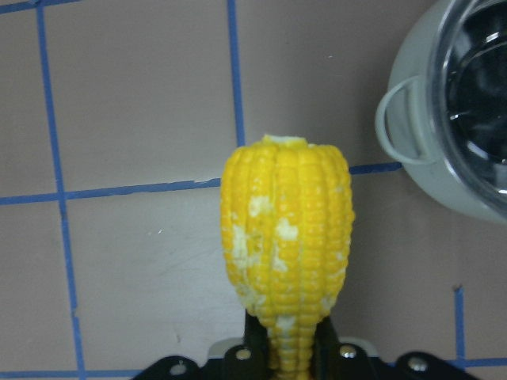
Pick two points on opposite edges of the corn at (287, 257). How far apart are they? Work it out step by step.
Actual span ≈ 4.1 cm
Opposite edges: (224, 255), (346, 260)
Span in the image = √((346 − 224)² + (260 − 255)²) = 122 px
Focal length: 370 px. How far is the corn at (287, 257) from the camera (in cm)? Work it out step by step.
Depth = focal length × actual span ÷ span in the image = 370 × 4.1 ÷ 122 = 12.4 cm
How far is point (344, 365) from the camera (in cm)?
10.7
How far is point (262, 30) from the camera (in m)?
0.41
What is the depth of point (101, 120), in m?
0.44
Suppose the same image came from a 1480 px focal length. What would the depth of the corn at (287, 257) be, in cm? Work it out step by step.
Depth = focal length × actual span ÷ span in the image = 1480 × 4.1 ÷ 122 = 49.7 cm
